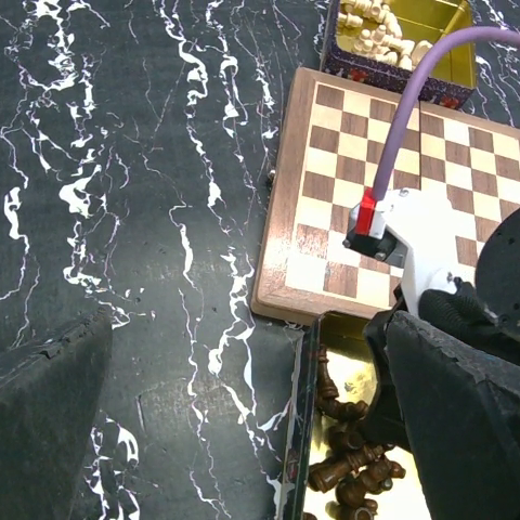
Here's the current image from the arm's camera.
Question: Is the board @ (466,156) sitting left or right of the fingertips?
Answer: Right.

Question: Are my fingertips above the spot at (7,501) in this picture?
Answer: Yes.

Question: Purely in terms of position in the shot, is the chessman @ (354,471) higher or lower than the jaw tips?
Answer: Lower.

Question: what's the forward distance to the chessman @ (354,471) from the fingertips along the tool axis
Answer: Around 2.1 centimeters.

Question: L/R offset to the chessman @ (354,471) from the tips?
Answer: Right: 7.5 centimeters.

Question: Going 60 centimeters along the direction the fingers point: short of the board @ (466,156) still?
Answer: No.

